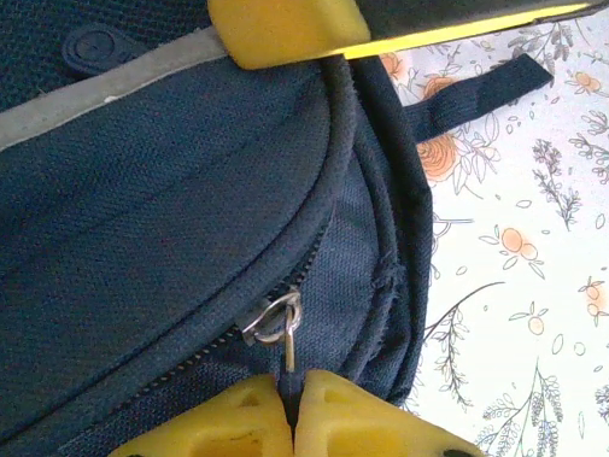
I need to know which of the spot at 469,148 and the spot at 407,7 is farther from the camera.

The spot at 469,148

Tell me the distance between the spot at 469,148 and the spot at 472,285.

About 7.7 centimeters

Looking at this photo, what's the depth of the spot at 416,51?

About 27.5 centimeters

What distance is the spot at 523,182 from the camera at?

About 25.3 centimeters

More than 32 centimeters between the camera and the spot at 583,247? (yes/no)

No

